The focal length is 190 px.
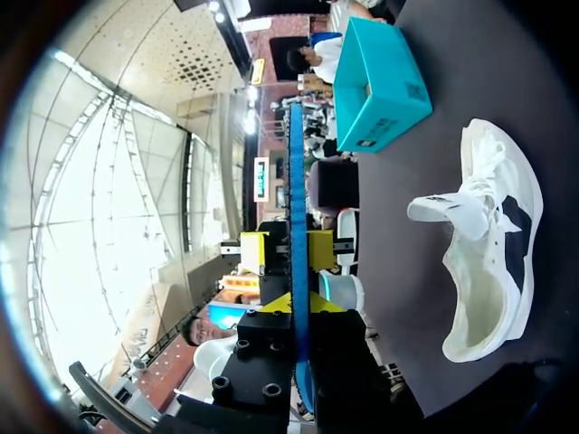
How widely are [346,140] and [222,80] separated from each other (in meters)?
6.385

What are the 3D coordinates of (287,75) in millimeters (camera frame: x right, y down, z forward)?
(-459, -4528, 4578)

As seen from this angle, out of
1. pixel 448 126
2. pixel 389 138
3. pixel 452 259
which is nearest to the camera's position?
pixel 452 259

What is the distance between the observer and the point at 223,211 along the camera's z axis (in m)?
6.545

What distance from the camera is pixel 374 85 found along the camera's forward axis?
0.863 feet

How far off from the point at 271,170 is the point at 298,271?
696.4 centimetres

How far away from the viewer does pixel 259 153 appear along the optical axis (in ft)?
21.388

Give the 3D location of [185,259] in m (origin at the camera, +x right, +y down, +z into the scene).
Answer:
(-3.571, 1.124, 5.005)

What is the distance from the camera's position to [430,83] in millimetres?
246

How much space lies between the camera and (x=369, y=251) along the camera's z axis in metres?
0.734

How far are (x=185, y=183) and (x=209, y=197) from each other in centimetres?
108.3

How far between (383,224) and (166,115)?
20.852 feet

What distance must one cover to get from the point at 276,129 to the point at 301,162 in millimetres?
6882

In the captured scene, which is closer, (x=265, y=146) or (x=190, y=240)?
(x=190, y=240)

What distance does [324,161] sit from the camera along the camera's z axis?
1707 millimetres

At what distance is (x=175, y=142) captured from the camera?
4.598 m

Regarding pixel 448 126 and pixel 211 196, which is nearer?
pixel 448 126

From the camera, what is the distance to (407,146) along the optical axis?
40.3 cm

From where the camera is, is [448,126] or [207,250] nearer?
[448,126]

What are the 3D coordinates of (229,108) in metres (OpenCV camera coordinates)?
(-2.489, -3.885, 5.339)

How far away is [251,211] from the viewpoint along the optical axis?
23.324 feet

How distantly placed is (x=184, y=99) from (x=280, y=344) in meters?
6.944

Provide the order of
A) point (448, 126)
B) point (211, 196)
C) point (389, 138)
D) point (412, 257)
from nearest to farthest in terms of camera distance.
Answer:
point (448, 126)
point (412, 257)
point (389, 138)
point (211, 196)
